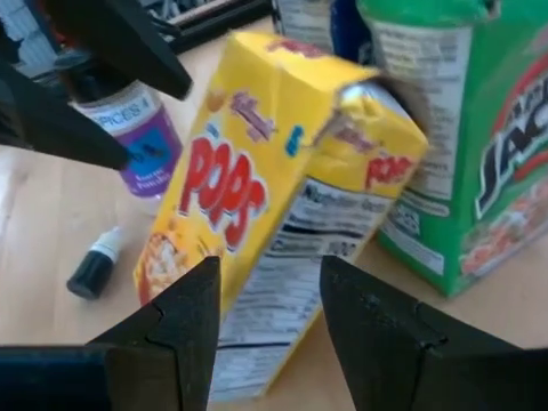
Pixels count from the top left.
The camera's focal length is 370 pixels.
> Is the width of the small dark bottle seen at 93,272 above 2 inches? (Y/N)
N
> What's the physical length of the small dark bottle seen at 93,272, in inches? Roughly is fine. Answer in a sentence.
It's about 2 inches long.
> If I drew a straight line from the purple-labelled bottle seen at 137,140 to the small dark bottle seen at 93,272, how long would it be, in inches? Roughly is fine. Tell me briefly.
Roughly 3 inches.
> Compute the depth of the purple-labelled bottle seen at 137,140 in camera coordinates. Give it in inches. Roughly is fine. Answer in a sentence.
It's 8 inches away.
